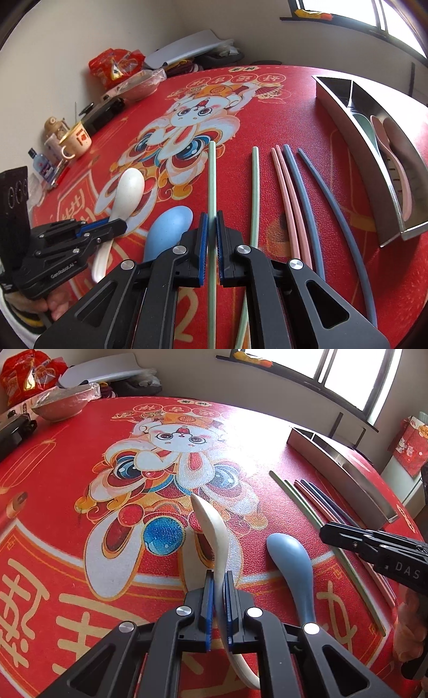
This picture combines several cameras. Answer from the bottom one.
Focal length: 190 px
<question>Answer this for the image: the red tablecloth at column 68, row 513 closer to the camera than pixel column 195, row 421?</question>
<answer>yes</answer>
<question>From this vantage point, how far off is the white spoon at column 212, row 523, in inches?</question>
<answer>Estimated at 4.9 in.</answer>
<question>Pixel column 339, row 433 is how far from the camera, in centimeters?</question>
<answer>119.1 cm or so.</answer>
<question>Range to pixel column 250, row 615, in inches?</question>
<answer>Somewhere near 2.9 in.</answer>
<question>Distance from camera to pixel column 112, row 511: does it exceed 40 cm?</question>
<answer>no</answer>
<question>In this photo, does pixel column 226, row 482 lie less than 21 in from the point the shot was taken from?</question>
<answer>yes</answer>
